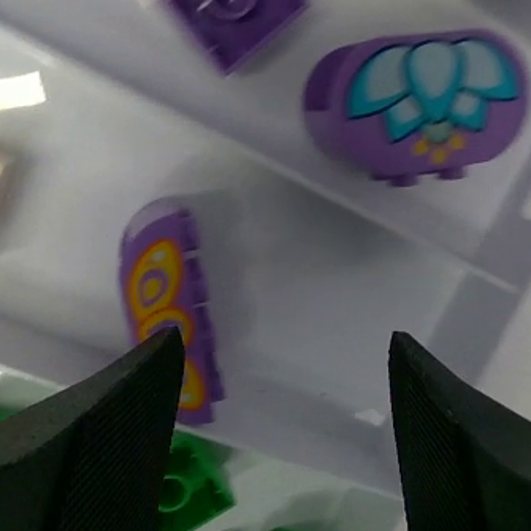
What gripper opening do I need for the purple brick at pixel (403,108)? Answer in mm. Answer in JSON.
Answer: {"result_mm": 38}
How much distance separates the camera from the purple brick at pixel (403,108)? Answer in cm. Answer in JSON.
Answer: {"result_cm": 17.3}
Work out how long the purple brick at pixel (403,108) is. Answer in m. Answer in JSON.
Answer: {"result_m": 0.065}
